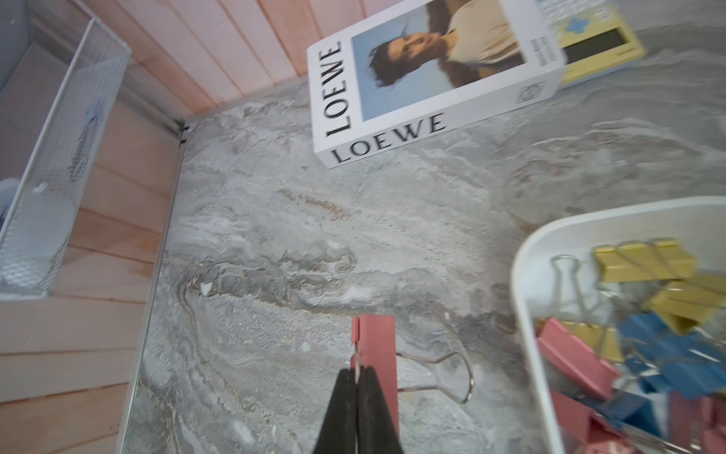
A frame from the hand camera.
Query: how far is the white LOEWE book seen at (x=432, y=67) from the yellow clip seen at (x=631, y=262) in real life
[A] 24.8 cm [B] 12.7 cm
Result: A
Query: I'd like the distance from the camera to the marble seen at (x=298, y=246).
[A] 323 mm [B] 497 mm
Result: A
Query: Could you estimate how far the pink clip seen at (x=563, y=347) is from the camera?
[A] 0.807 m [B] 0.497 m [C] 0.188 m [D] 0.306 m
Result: C
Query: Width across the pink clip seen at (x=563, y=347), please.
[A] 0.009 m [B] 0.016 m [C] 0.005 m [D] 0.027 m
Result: D
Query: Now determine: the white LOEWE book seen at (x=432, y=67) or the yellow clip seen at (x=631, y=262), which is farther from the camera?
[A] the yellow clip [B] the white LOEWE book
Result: B
